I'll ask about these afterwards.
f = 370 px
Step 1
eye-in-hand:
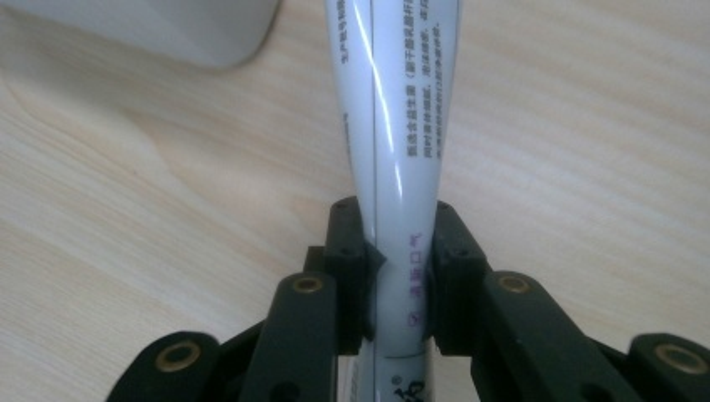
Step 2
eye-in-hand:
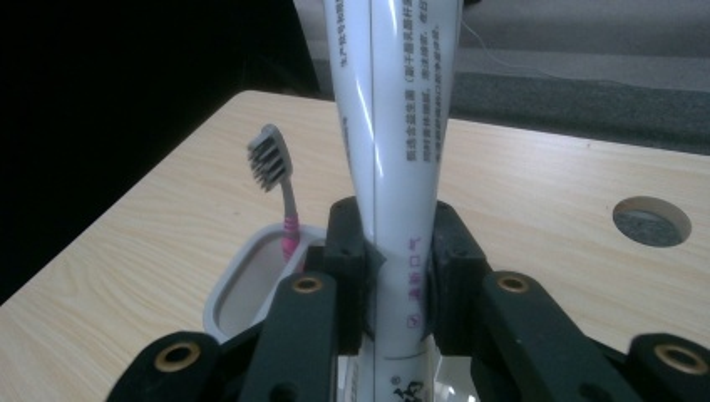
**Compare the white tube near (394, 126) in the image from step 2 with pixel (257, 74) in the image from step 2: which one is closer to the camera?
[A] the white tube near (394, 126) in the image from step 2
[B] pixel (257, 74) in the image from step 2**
[A]

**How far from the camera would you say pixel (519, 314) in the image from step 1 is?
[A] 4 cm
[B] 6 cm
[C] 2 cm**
[B]

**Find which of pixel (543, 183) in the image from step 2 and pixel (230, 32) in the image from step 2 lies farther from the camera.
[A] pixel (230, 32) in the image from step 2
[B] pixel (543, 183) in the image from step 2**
[A]

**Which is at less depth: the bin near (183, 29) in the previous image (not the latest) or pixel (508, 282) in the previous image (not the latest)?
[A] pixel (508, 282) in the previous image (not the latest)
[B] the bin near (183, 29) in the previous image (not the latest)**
[A]

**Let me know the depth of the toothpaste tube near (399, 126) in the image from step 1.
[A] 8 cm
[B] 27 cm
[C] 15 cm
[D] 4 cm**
[A]

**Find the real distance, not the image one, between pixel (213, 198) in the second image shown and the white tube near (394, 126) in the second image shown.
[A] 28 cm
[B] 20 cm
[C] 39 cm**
[C]

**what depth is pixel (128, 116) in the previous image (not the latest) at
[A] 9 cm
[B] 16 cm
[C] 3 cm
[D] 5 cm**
[B]

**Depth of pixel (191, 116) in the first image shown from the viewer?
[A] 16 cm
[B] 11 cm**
[A]

